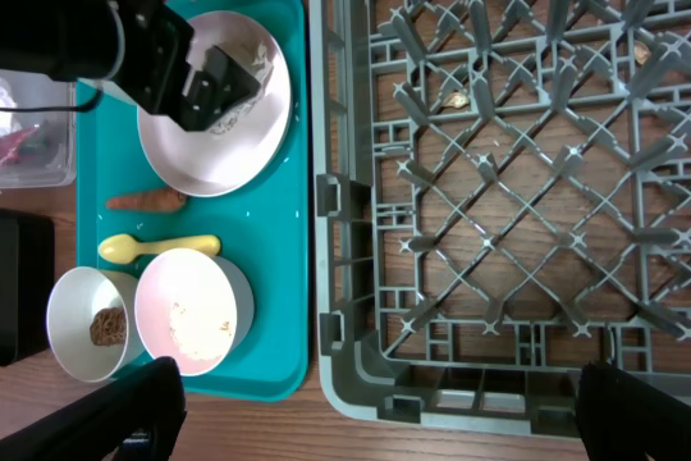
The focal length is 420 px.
**Is it false that the small white bowl at [187, 279] sits right of the photo's centre? Return JSON.**
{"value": "yes"}

**To push the small white bowl at [187, 279] aside, should the gripper travel along the right or left part of the frame? Return JSON.**
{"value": "left"}

